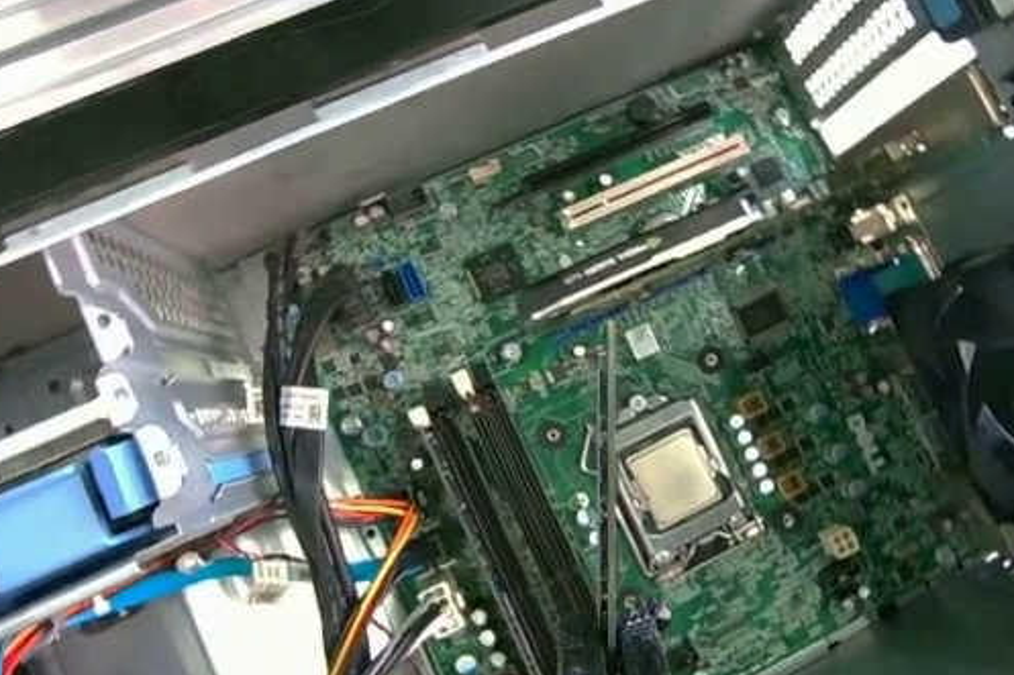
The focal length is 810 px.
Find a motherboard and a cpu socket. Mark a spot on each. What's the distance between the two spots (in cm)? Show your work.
Motherboard: at (790, 500), depth ≈ 34.1 cm
Cpu socket: at (686, 512), depth ≈ 33.3 cm
Difference in the image plane ≈ 4.5 cm
Depth difference = 34.1 - 33.3 = 0.8 cm
Distance = √(difference in the image plane² + depth difference²) = √(4.5² + 0.8²) = 4.6 cm
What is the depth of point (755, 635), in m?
0.33
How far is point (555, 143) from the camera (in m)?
0.35
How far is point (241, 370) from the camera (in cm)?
31.3
